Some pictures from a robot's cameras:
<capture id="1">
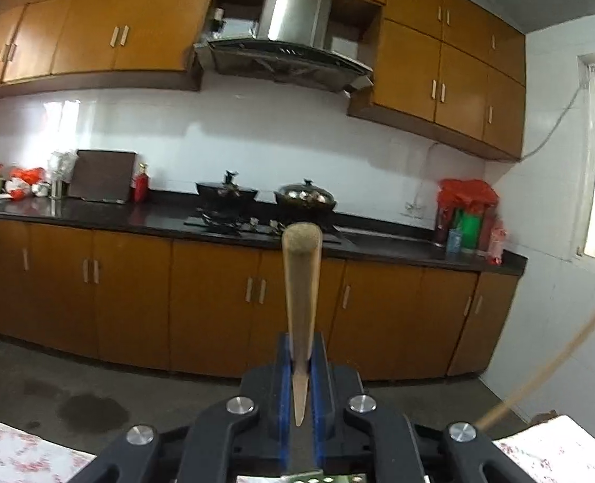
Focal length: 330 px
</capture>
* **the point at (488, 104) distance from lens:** 1.48 m
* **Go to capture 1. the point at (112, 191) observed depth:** 1.51 m
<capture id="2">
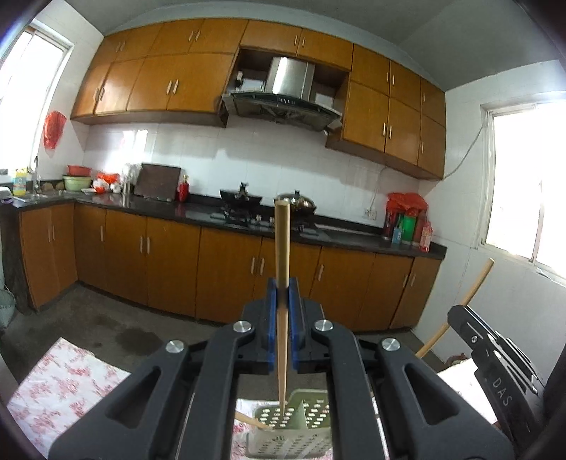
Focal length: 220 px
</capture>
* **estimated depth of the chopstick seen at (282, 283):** 0.11 m
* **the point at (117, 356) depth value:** 0.75 m
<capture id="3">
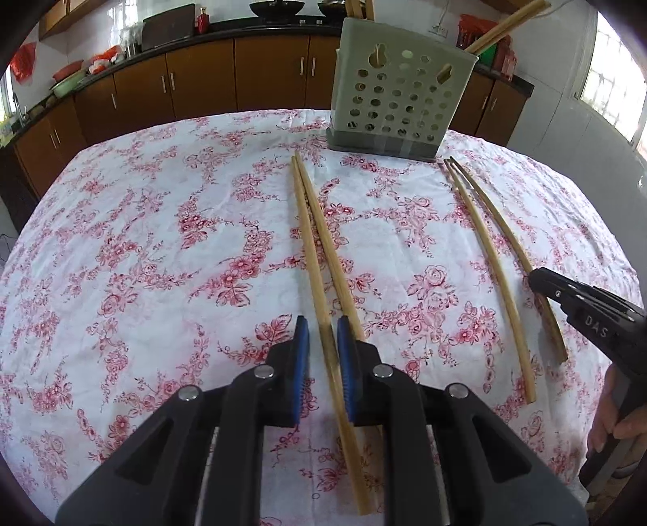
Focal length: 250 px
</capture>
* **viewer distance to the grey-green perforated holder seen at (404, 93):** 0.17 m
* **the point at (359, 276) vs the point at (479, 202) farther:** the point at (479, 202)
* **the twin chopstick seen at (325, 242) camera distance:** 0.15 m
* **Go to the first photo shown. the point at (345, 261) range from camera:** 1.32 m
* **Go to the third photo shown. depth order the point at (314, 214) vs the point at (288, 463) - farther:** the point at (314, 214)
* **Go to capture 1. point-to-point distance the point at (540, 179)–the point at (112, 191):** 2.36 m
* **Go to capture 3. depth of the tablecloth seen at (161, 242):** 0.14 m
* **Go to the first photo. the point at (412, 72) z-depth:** 1.38 m
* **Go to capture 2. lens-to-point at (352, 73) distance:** 1.24 m
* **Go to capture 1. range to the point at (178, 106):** 1.56 m
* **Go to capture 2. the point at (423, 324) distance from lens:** 1.44 m
